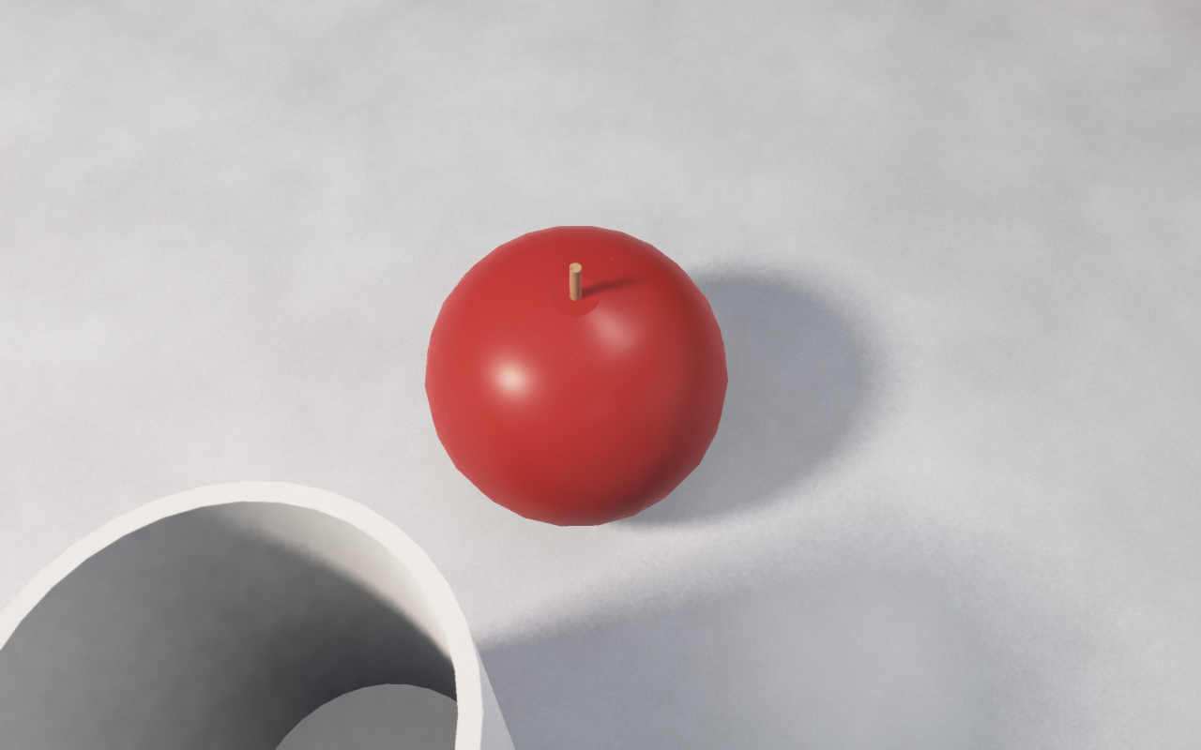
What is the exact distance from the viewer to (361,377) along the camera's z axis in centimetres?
27.3

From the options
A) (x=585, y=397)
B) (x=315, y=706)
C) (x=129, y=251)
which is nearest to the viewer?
(x=585, y=397)

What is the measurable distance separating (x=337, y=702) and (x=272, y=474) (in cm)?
6.6

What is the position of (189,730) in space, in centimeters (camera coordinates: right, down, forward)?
(-7.6, 6.6, 17.5)

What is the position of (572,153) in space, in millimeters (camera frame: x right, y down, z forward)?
(-9, -74, 318)

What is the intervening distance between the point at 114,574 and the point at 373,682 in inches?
3.98

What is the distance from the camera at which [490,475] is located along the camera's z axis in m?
0.21

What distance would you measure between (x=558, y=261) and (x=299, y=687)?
10.9 cm

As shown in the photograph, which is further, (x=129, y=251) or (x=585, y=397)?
(x=129, y=251)

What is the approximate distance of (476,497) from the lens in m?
0.25

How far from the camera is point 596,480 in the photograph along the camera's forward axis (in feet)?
0.68

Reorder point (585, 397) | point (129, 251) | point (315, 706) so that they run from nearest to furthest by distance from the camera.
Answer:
point (585, 397), point (315, 706), point (129, 251)

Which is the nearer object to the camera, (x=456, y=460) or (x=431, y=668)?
(x=431, y=668)

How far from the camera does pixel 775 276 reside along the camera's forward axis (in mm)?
293

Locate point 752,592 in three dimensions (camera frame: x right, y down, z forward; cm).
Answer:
(3.9, 5.6, 24.2)

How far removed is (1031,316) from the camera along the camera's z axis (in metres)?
0.29

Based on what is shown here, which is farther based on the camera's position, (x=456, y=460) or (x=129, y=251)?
(x=129, y=251)

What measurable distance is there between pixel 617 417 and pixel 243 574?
8.1 centimetres

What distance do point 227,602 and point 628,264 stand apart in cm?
10.7

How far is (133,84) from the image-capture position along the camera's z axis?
0.33m

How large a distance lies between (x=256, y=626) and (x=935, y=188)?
246 millimetres

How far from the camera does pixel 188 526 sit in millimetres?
133

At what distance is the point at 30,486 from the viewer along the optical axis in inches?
10.01
